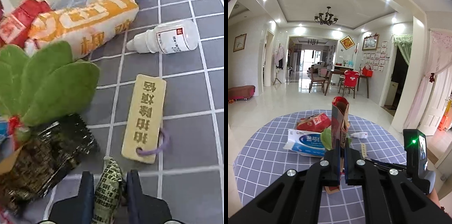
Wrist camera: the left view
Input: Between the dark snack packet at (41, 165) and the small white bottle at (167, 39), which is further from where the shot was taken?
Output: the small white bottle
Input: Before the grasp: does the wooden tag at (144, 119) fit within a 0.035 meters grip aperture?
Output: yes
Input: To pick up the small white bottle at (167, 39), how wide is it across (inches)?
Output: 0.9 inches
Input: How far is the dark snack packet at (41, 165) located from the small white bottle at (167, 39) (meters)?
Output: 0.125 meters
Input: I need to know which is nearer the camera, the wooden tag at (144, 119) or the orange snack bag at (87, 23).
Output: the wooden tag
